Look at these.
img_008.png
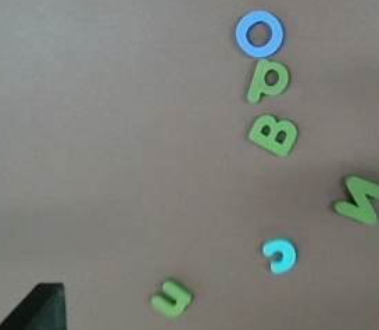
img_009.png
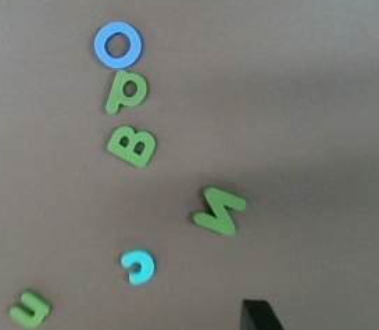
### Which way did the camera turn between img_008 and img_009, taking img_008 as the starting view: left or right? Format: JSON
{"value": "right"}

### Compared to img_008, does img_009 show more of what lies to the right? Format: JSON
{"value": "yes"}

